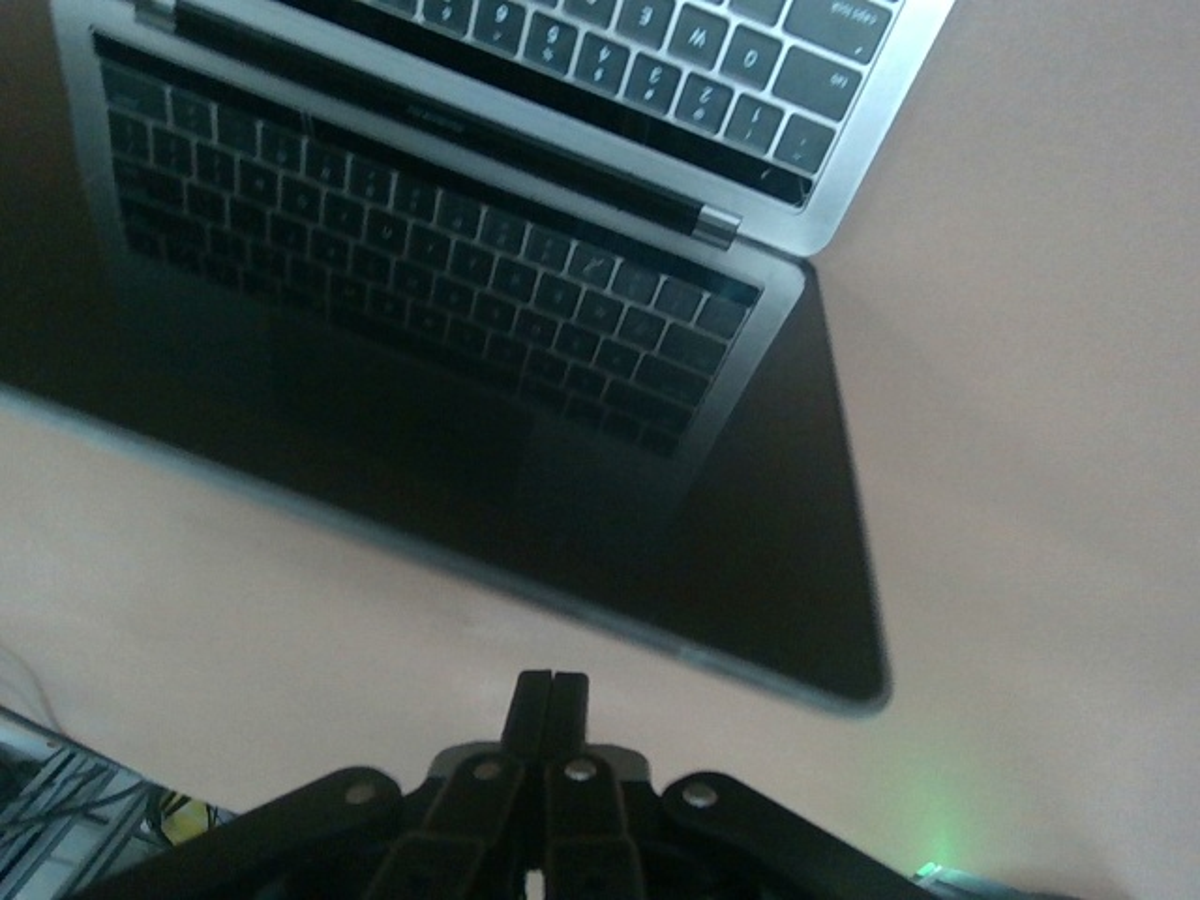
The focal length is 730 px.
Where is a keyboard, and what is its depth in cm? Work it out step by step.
Location: (252, 195)
Endpoints: (110, 142), (714, 374)
Apparent span = sqrt((714 - 110)^2 + (374 - 142)^2) = 647 px
Physical span ≈ 18.5 cm
Depth = focal length * physical span / apparent span = 730 * 18.5 / 647 = 20.9 cm
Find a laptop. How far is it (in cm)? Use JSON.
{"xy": [477, 244], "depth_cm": 22.1}
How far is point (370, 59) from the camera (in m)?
0.260
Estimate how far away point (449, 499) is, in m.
0.133
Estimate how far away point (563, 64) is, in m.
0.251
